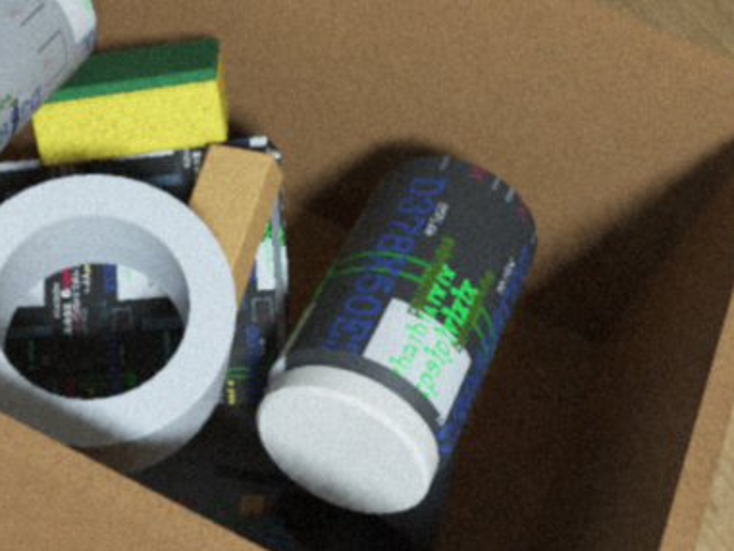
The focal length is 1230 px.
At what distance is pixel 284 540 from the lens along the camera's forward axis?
60.0 cm

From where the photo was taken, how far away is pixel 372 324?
1.643ft

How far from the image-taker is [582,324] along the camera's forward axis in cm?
71.0

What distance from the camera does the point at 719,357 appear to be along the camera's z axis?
1.518ft

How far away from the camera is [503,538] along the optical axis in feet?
2.117

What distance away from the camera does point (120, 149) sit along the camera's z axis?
1.860 ft

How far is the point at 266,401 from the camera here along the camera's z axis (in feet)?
1.644

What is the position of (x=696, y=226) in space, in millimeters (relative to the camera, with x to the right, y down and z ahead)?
(154, -24, 605)

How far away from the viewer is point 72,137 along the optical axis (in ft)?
1.846

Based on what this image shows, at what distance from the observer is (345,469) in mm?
510
